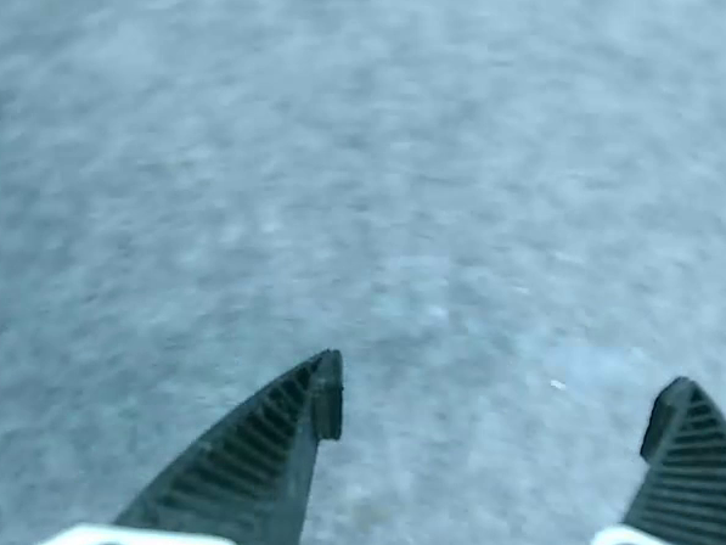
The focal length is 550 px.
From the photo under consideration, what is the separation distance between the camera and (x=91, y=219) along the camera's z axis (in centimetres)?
14.1

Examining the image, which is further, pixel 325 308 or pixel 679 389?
pixel 325 308

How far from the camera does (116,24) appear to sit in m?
0.144

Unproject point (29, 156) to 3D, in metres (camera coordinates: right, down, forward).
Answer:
(-0.084, -0.029, 0.142)

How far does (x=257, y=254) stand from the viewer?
0.141m

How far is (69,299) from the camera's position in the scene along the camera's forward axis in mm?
140

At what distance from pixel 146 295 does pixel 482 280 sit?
8.5 centimetres

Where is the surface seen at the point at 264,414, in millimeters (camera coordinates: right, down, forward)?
(-18, 26, 103)

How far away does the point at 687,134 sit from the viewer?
0.475ft

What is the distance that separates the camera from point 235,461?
9.1 cm

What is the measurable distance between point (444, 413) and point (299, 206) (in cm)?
6.5

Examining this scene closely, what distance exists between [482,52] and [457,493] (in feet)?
0.376

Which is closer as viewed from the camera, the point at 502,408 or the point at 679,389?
the point at 679,389

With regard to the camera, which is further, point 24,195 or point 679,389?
point 24,195

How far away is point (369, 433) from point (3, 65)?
132 millimetres

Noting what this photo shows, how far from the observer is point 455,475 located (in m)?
0.139

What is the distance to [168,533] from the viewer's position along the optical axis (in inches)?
3.05

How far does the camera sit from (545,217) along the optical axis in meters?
0.142

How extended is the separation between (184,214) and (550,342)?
0.099m

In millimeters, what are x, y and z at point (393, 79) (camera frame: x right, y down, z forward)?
(8, -51, 144)

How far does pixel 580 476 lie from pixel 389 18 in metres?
0.129
